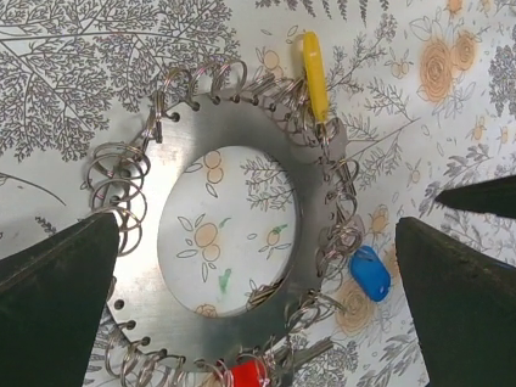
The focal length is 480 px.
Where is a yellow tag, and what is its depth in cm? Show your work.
Pixel: (313, 59)
Edges: (309, 31), (322, 122)
Size in the image = sqrt((322 - 309)^2 + (122 - 31)^2) = 92 px
Actual size: about 5.0 cm
Distance = focal length * actual size / size in the image = 480 * 5.0 / 92 = 26.1 cm
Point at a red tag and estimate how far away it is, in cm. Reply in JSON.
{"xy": [248, 373], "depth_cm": 25.1}
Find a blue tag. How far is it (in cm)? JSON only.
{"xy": [370, 274], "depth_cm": 30.4}
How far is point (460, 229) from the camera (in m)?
0.382
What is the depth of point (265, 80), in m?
0.245
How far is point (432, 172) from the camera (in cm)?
34.8
